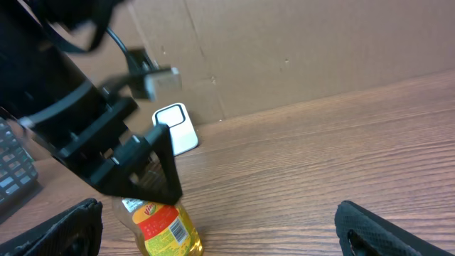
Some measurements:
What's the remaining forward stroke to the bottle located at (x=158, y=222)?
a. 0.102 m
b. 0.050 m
a.
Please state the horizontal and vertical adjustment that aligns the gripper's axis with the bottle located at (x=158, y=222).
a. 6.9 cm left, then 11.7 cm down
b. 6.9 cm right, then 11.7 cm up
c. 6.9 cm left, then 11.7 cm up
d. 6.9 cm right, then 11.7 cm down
a.
